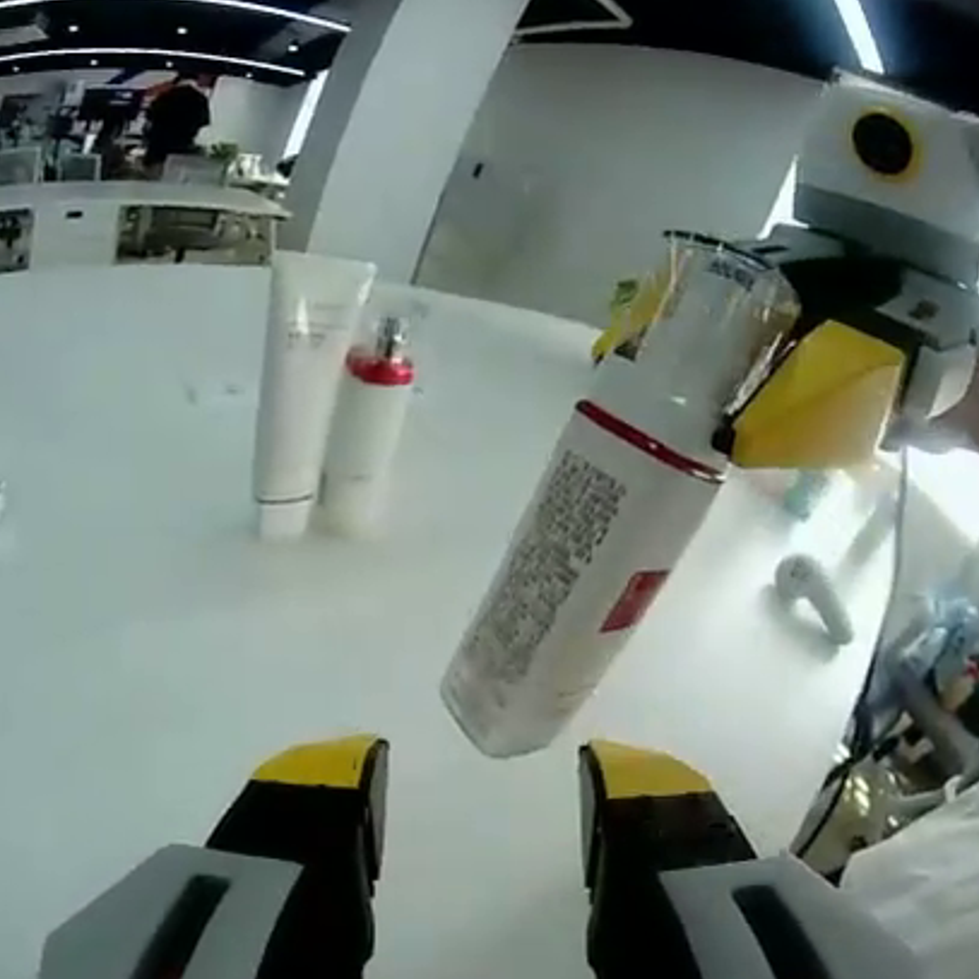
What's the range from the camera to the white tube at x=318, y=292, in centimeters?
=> 24.1 centimeters.
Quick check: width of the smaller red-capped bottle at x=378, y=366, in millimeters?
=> Maybe 42 millimeters.
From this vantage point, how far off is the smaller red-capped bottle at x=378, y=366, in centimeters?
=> It's 29.0 centimeters away.
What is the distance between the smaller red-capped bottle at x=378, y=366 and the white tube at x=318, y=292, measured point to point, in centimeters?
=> It comes to 6.2 centimeters.
